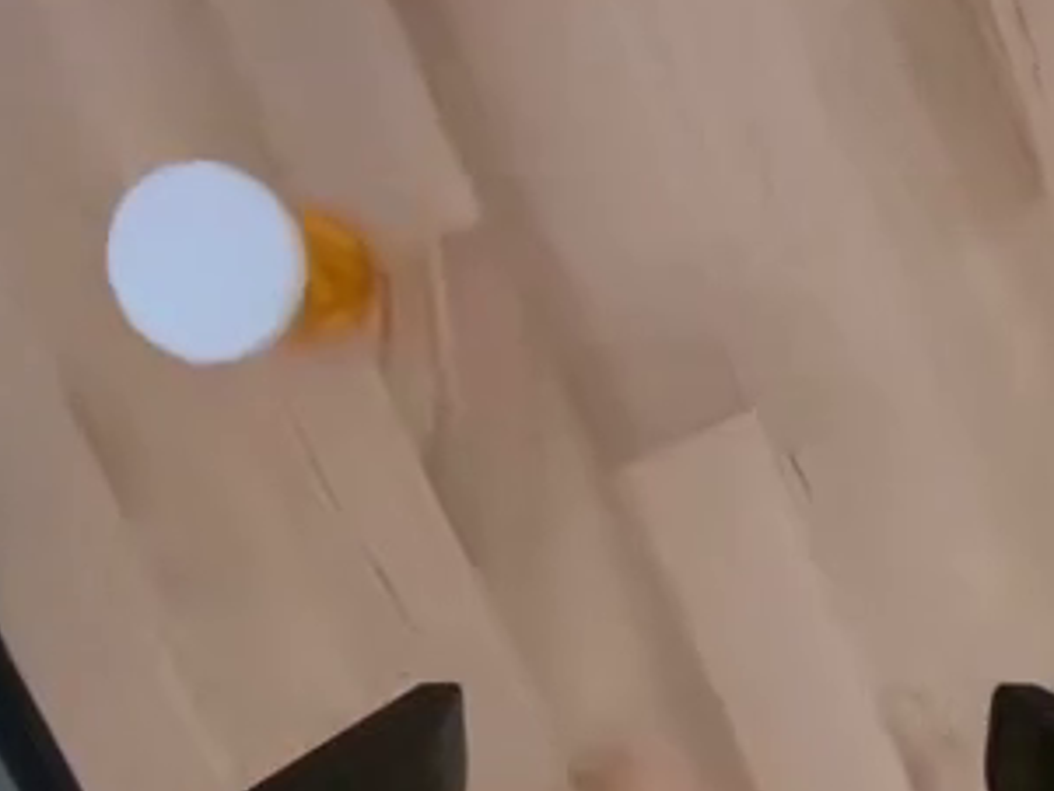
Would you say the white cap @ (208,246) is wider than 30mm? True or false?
true
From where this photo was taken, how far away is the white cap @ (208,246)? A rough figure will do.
around 26cm
